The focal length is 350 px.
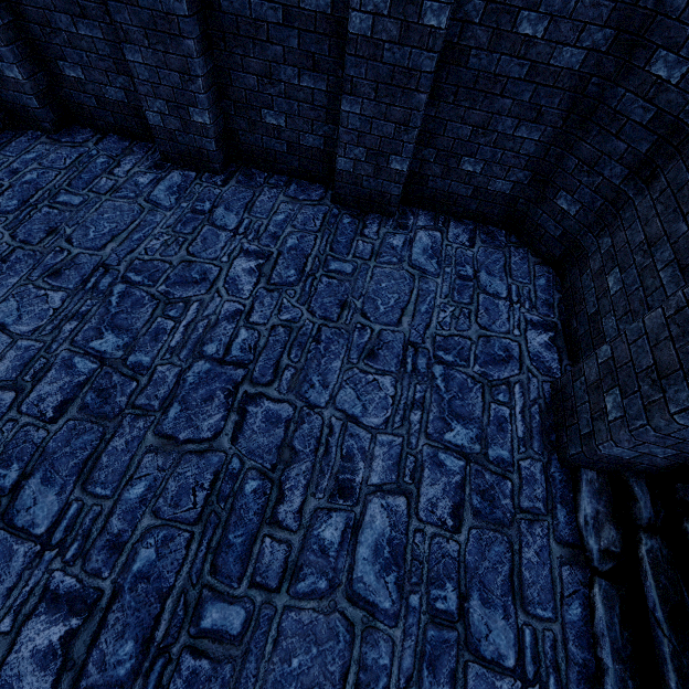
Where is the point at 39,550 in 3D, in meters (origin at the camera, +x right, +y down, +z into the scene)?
(-2.40, 1.62, 2.78)

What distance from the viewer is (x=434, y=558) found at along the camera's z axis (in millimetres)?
3040

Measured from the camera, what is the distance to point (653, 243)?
11.4 ft

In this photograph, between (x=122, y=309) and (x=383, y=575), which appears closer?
(x=383, y=575)

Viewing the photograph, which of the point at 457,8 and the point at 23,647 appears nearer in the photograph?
the point at 23,647

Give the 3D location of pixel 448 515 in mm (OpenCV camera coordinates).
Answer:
(956, 1565, 3235)

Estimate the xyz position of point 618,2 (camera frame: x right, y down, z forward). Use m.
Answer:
(2.60, -3.24, 3.34)

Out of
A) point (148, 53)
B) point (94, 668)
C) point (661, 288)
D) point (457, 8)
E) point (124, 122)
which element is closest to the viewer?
point (94, 668)

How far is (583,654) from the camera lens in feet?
9.17

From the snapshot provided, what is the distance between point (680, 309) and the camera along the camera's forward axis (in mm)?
2643

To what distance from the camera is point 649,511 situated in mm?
3098

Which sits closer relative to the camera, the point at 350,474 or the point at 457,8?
the point at 350,474

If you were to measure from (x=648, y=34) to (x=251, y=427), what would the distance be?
17.7 ft

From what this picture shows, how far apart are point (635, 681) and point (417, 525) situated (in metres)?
1.82

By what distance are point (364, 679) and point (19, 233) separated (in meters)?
6.02

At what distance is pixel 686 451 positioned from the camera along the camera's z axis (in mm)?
2757

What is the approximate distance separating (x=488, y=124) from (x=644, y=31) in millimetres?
1510

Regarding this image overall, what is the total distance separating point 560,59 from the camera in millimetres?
3762

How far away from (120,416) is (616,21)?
6.15 meters

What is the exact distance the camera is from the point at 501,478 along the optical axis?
3461 millimetres

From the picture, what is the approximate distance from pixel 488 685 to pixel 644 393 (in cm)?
252

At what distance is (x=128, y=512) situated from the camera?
2980 mm

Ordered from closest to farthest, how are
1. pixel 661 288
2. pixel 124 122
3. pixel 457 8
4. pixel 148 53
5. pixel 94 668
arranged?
pixel 94 668, pixel 661 288, pixel 457 8, pixel 148 53, pixel 124 122
